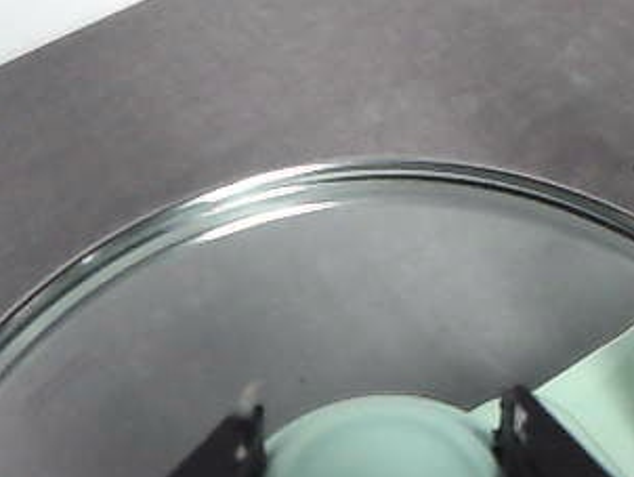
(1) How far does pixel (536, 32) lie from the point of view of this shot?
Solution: 59.2 centimetres
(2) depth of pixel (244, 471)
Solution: 10.4 centimetres
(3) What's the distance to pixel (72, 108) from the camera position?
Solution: 58.5 centimetres
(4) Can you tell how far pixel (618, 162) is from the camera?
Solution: 53.3 centimetres
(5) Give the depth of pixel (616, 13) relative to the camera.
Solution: 59.6 centimetres
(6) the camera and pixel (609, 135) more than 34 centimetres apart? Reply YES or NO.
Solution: YES
